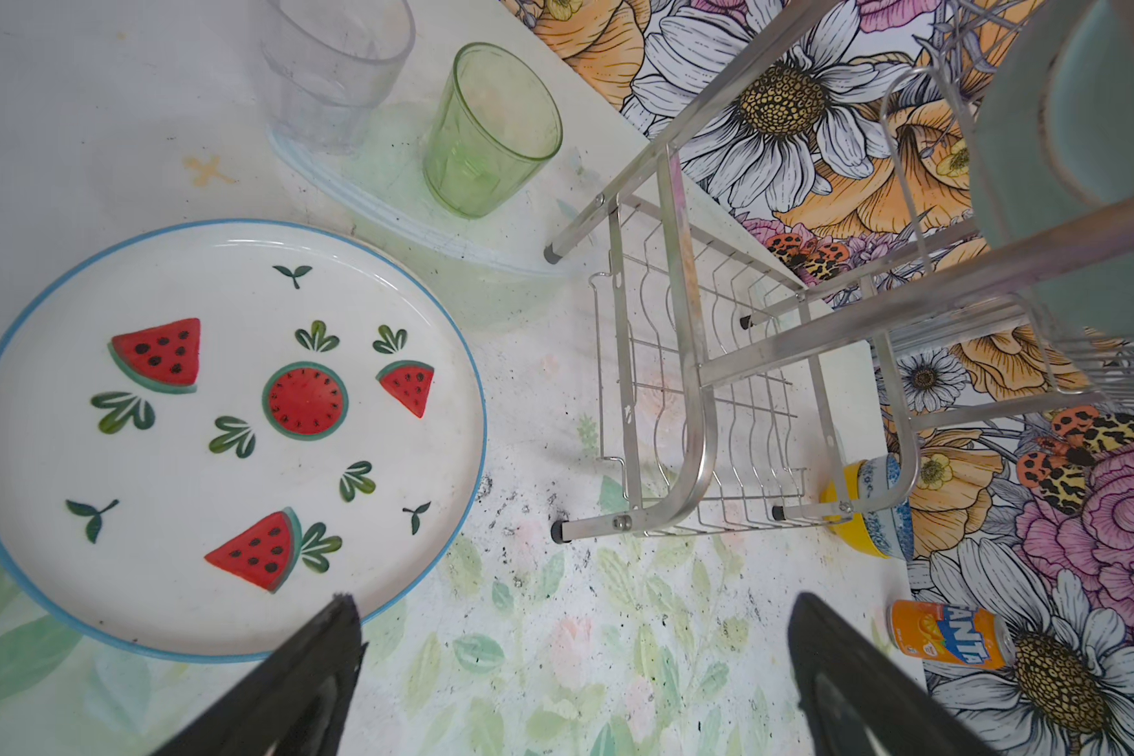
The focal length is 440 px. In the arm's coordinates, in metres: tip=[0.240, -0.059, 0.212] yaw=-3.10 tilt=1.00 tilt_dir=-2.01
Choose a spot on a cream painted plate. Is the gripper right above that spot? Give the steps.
Cream painted plate: at (228, 408)
Spot straight below the gripper: (374, 590)
Offset right in the picture ≈ -0.079 m
Offset up in the picture ≈ 0.079 m
Picture right, in the arm's axes = (cos(yaw), sin(yaw)) = (cos(-3.10), sin(-3.10)) = (-0.999, -0.042)
Picture up, in the arm's axes = (-sin(yaw), cos(yaw)) = (0.042, -0.999)
Move = offset right × picture right + offset up × picture up = -0.079 × (-0.999, -0.042) + 0.079 × (0.042, -0.999) = (0.082, -0.076) m
New position = tip + move = (0.240, -0.059) + (0.082, -0.076) = (0.322, -0.135) m
Length of the move = √(0.082² + (-0.076)²) = 0.112 m
Lined up (within 0.02 m)? 0.112 ≥ 0.02, so no
